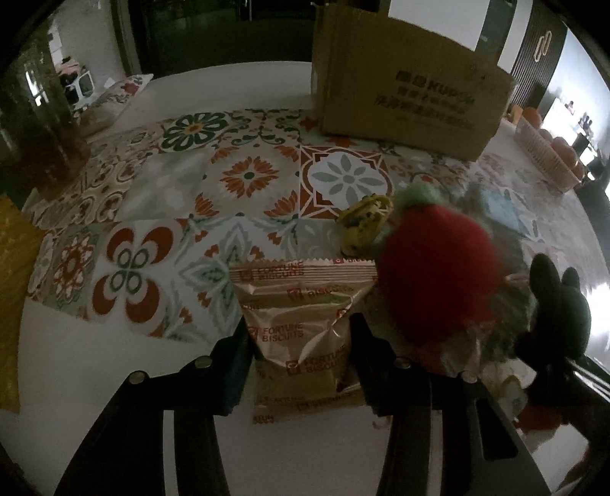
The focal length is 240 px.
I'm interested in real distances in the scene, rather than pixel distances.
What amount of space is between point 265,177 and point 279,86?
244 mm

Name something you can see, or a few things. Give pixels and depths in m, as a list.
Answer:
- patterned tablecloth (191, 191): 0.194 m
- cardboard box (404, 84): 0.168 m
- red strawberry plush (439, 271): 0.100 m
- small yellow toy (364, 225): 0.152 m

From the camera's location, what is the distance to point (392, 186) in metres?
0.210

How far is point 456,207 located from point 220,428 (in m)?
0.283

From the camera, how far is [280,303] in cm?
9.8

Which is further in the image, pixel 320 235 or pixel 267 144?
pixel 267 144

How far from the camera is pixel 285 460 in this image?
0.104 metres

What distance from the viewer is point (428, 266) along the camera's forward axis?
4.06 inches

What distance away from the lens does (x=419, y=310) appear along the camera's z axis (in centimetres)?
11.2

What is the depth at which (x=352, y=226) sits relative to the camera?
161 mm

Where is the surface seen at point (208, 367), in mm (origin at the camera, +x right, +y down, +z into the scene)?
(-33, 38, 72)

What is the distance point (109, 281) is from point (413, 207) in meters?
0.236

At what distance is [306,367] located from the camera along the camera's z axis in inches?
3.59

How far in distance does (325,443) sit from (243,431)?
51 millimetres

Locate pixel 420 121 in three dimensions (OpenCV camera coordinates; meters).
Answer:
(0.133, -0.156, 0.206)

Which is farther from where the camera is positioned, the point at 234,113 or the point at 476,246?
the point at 234,113

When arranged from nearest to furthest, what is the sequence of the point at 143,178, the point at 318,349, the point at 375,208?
the point at 318,349
the point at 375,208
the point at 143,178

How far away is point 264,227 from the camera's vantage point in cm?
17.9
